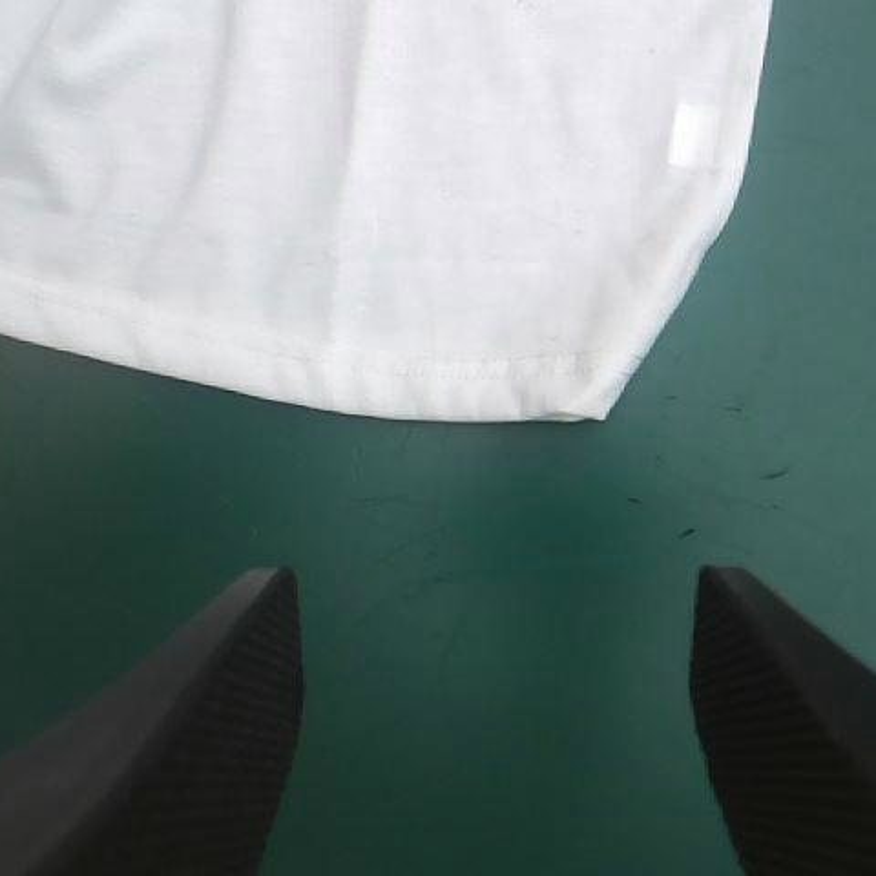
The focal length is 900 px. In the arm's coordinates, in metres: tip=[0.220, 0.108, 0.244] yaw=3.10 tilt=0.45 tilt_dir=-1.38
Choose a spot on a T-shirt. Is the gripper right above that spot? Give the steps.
T-shirt: pixel (382, 208)
Going straight down, the gripper lands at: (537, 534)
Gap right in the picture ~ -0.051 m
Gap up in the picture ~ 0.104 m
Picture right, in the arm's axes = (cos(yaw), sin(yaw)) = (cos(3.10), sin(3.10)) = (-0.999, 0.042)
Picture up, in the arm's axes = (-sin(yaw), cos(yaw)) = (-0.042, -0.999)
Move = gap right * picture right + gap up * picture up = -0.051 * (-0.999, 0.042) + 0.104 * (-0.042, -0.999) = (0.047, -0.106) m
Target = tip + move = (0.220, 0.108) + (0.047, -0.106) = (0.267, 0.002) m
Distance to move = sqrt(0.047**2 + (-0.106)**2) = 0.116 m
Lined up (within 0.02 m)? 0.116 >= 0.02, so no
